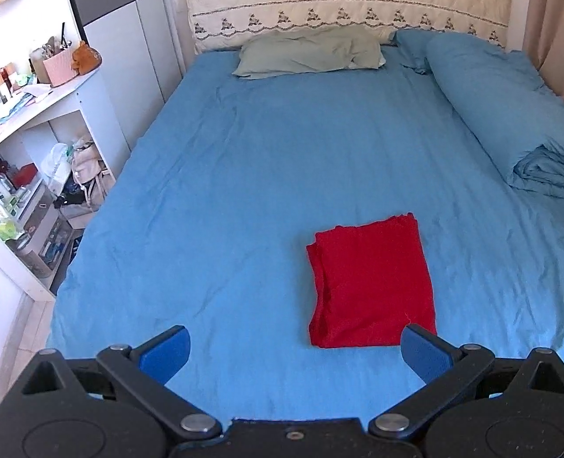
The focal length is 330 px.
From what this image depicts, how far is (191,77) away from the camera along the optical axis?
1.427 m

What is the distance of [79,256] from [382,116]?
1.047m

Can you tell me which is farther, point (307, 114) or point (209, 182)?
point (307, 114)

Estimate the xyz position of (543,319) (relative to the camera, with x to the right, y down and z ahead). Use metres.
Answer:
(0.560, 0.181, 0.520)

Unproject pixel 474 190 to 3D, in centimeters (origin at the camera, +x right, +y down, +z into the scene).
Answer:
(52.2, -11.4, 78.8)

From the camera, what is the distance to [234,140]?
1.041m

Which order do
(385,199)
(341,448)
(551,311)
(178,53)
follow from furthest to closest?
1. (178,53)
2. (385,199)
3. (551,311)
4. (341,448)

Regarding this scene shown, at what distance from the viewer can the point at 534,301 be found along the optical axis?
55.1 cm

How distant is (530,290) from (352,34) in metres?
1.399

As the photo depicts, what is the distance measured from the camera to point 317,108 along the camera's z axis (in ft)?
3.755

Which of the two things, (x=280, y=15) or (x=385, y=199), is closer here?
(x=385, y=199)

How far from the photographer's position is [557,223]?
2.234 feet

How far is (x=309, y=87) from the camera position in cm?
127.2

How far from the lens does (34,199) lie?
3.500 feet

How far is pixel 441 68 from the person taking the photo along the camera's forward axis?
110.3cm

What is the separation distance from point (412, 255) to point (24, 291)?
1.535 m

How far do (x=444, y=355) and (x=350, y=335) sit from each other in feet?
1.639

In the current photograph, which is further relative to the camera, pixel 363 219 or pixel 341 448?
pixel 363 219

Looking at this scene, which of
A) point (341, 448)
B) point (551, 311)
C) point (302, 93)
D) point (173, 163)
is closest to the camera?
point (341, 448)

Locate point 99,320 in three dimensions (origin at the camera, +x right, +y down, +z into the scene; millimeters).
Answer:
(-403, 191, 622)

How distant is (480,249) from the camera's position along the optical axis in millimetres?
665

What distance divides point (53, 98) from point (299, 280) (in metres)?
1.003

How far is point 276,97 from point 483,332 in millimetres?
1087
